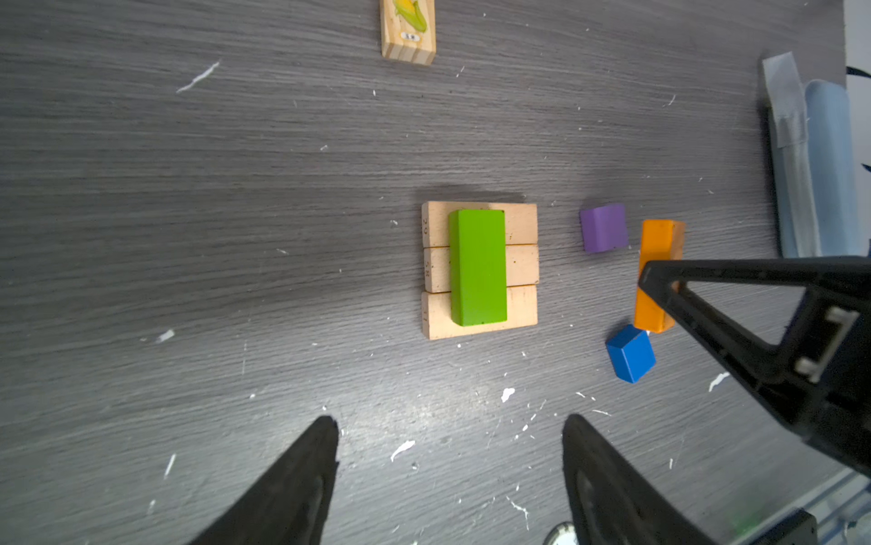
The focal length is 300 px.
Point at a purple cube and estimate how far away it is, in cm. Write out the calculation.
Pixel: (604, 227)
Edges: (581, 231), (626, 225)
Size in pixels = √((626 − 581)² + (231 − 225)²) = 45 px
Physical size ≈ 3.2 cm
Distance = focal length × physical size / size in pixels = 300 × 3.2 / 45 = 21.3 cm
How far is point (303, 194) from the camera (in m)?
0.163
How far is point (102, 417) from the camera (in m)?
0.135
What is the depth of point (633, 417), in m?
0.250
